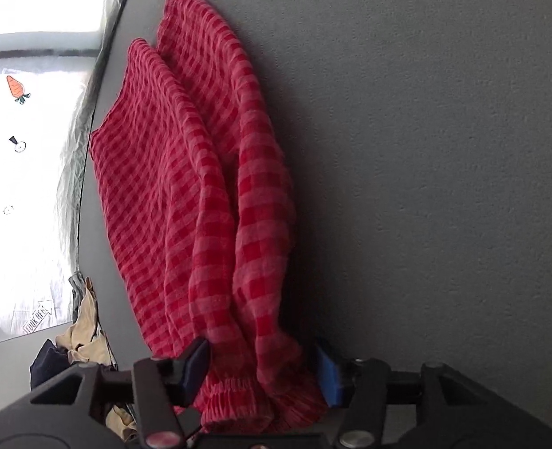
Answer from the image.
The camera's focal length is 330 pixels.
1. Estimate how far the spot at x=232, y=94 lies from the spot at x=306, y=345 in the physical scene. Tell me briefly.
roughly 159mm
2. Which lies at the greater depth: the spot at x=26, y=207 or the spot at x=438, y=177? Tell me briefly.
Farther: the spot at x=26, y=207
3. Where along the depth axis is the spot at x=488, y=169, counting from the camera? Answer in a sentence.
It's 109mm away.
4. Which is farther from the spot the photo was taken from, the spot at x=42, y=183 or the spot at x=232, y=94? Answer in a sentence.
I think the spot at x=42, y=183.
5. Give me the direct distance from the spot at x=26, y=207 to the spot at x=43, y=27. Answer in a sentence.
My estimate is 460mm.
